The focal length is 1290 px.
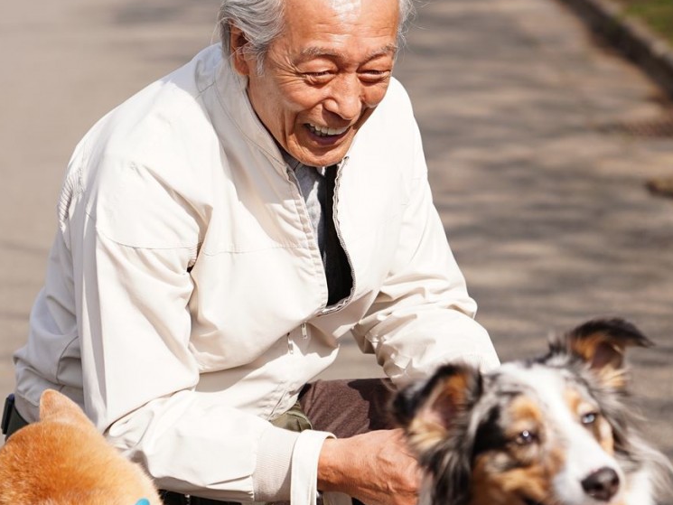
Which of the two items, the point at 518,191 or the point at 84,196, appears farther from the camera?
the point at 518,191

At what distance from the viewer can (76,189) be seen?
2.97 m

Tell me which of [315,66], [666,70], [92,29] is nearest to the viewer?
[315,66]

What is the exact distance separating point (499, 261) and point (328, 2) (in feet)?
11.5

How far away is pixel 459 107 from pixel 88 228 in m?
6.00

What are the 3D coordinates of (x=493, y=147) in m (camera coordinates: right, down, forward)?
(0.96, -0.64, 7.81)

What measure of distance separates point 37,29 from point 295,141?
890 cm

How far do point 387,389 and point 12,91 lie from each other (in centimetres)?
677

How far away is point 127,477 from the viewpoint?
2320 millimetres

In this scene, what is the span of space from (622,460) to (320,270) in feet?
2.81

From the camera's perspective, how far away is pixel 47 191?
24.2 feet

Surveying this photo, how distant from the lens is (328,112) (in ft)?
9.51

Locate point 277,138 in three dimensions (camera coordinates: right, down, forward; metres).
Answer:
(-0.13, -0.26, 2.96)

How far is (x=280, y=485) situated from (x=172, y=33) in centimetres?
829

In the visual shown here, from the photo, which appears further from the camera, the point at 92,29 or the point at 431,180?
the point at 92,29

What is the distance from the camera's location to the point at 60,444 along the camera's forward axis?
7.34 ft

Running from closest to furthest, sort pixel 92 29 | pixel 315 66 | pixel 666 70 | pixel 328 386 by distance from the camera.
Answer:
pixel 315 66 < pixel 328 386 < pixel 666 70 < pixel 92 29

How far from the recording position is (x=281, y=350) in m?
3.12

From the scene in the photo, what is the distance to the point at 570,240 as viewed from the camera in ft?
21.0

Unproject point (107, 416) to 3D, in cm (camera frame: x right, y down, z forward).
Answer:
(-49, 35, 282)

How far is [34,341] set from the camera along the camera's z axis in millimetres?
3097

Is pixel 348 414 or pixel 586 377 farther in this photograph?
pixel 348 414

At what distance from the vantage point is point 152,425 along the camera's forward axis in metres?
2.81
